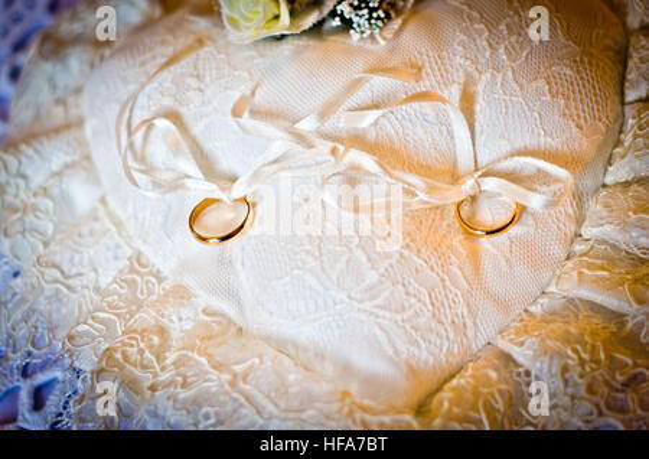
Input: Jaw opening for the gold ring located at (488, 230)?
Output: 19 mm
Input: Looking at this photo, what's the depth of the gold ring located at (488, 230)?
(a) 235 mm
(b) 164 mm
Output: (a) 235 mm
